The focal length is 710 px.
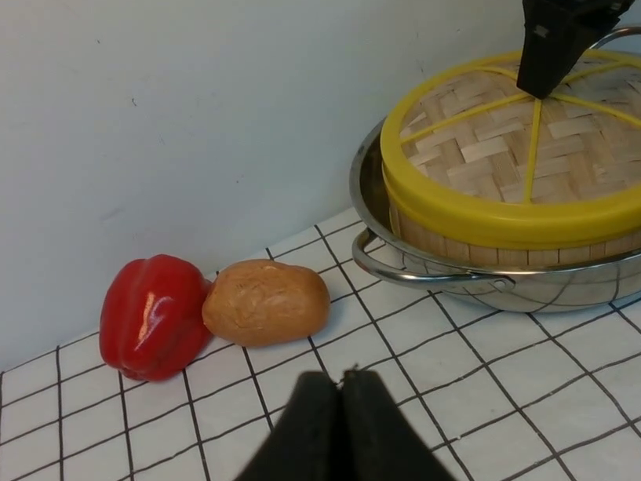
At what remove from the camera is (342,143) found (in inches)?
23.95

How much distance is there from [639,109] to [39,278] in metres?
0.46

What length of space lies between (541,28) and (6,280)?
42.9 centimetres

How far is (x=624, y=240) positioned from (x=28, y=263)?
431 millimetres

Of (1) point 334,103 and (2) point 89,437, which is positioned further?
(1) point 334,103

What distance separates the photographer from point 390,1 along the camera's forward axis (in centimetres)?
56.2

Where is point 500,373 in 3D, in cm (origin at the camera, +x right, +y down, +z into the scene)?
(11.4, 8.5, 44.8)

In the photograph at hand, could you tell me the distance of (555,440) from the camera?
402 mm

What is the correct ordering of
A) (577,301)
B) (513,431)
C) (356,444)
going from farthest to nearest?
(577,301) → (513,431) → (356,444)

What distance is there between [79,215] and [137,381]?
0.447 ft

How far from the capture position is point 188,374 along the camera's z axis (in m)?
0.53

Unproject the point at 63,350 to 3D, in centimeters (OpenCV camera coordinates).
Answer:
(-21.3, 9.1, 58.9)

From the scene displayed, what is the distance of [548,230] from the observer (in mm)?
427

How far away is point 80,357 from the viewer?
575 mm

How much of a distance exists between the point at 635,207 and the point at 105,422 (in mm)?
383

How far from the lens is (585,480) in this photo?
379mm

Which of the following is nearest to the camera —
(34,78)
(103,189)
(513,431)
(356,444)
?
(356,444)

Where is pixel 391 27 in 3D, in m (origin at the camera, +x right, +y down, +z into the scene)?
(0.057, -0.172, 0.573)

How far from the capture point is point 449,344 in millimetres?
479

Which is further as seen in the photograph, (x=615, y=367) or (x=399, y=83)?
(x=399, y=83)

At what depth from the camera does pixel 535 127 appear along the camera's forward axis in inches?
18.90

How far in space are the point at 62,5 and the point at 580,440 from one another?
42.0 centimetres
